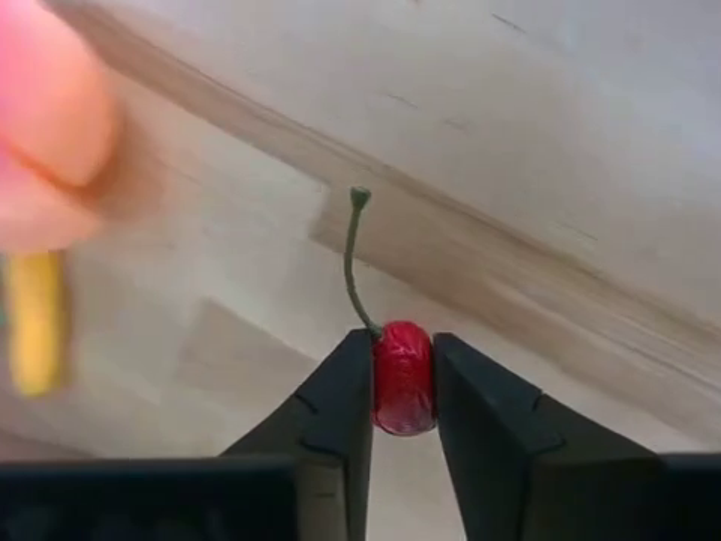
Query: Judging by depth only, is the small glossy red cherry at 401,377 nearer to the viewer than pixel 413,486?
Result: yep
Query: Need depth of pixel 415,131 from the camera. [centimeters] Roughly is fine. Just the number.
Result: 11
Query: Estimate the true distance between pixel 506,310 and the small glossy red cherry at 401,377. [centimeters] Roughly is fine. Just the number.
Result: 3
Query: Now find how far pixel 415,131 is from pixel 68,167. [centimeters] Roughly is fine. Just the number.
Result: 7
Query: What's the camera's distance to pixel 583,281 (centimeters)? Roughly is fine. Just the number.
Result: 11
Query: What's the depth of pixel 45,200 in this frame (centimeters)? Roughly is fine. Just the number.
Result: 10
